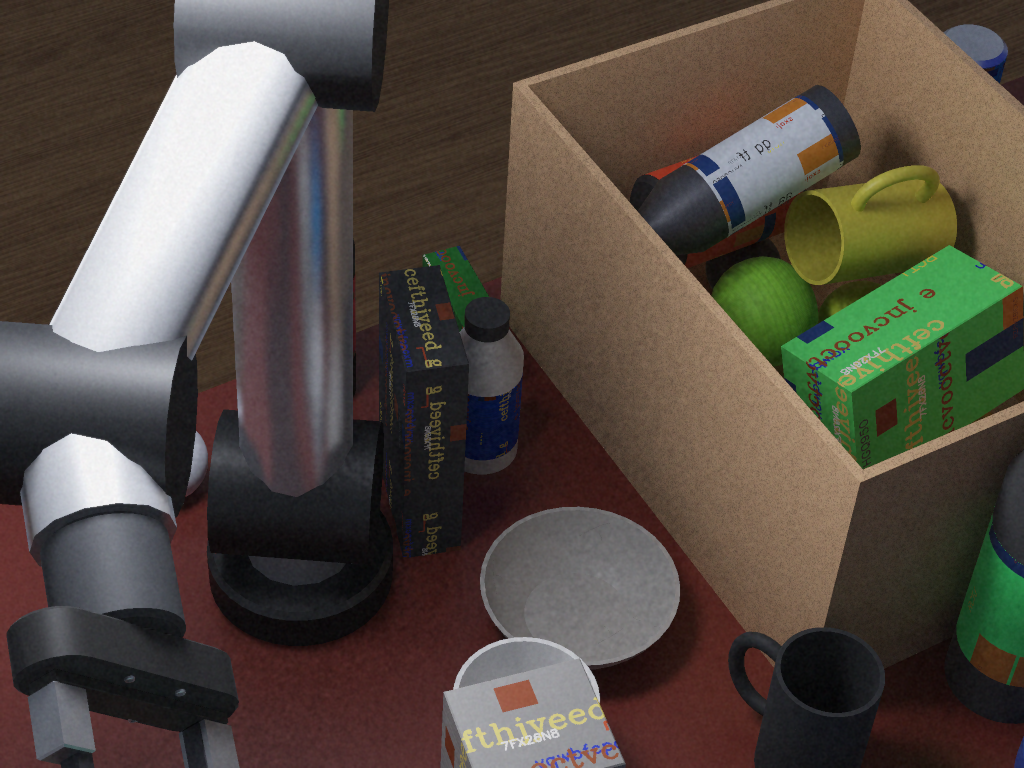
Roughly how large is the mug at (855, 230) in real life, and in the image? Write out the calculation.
True size ~ 12.1 cm
Opposite edges: (786, 248), (953, 206)
Apparent size = sqrt((953 - 786)**2 + (248 - 206)**2) = 172 px
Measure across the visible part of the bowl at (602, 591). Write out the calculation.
True size ~ 12.8 cm
Opposite edges: (489, 549), (672, 617)
Apparent size = sqrt((672 - 489)**2 + (617 - 549)**2) = 195 px
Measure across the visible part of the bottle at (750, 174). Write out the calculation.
True size ~ 5.8 cm
Opposite edges: (728, 138), (772, 209)
Apparent size = sqrt((772 - 728)**2 + (209 - 138)**2) = 84 px
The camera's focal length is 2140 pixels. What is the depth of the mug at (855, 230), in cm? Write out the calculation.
Distance = focal length * true size / apparent size = 2140 * 12.1 / 172 = 150.5 cm
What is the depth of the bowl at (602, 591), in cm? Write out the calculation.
Distance = focal length * true size / apparent size = 2140 * 12.8 / 195 = 140.5 cm
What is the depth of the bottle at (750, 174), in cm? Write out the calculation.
Distance = focal length * true size / apparent size = 2140 * 5.8 / 84 = 147.8 cm
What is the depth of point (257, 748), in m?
1.33
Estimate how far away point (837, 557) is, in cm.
126.4
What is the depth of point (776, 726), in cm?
128.3
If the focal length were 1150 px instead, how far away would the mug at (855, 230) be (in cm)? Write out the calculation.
Distance = focal length * true size / apparent size = 1150 * 12.1 / 172 = 80.9 cm
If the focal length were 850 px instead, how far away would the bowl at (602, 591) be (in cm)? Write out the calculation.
Distance = focal length * true size / apparent size = 850 * 12.8 / 195 = 55.8 cm
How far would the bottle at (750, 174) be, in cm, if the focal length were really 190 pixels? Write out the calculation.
Distance = focal length * true size / apparent size = 190 * 5.8 / 84 = 13.1 cm
